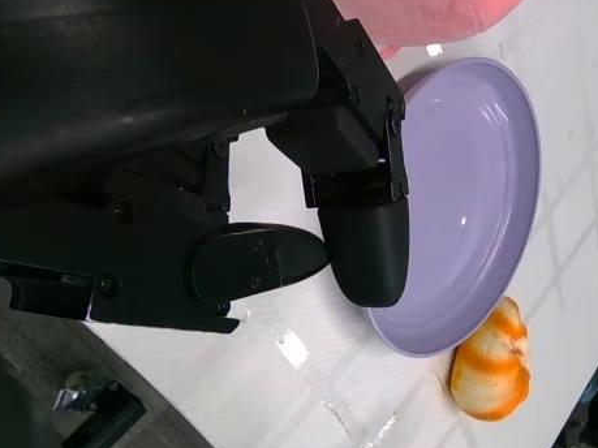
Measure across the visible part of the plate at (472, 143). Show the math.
Physical size ≈ 20.3 cm
Edges: (434, 354), (488, 58)
Size in the image = √((488 − 434)² + (354 − 58)²) = 301 px
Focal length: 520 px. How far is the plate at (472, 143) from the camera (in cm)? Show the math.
Distance from the camera = focal length × physical size / size in the image = 520 × 20.3 / 301 = 35.1 cm
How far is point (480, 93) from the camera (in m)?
0.354
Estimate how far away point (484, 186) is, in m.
0.392
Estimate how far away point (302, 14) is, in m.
0.086
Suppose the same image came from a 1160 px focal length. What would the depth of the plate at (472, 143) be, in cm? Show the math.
Distance from the camera = focal length × physical size / size in the image = 1160 × 20.3 / 301 = 78.2 cm
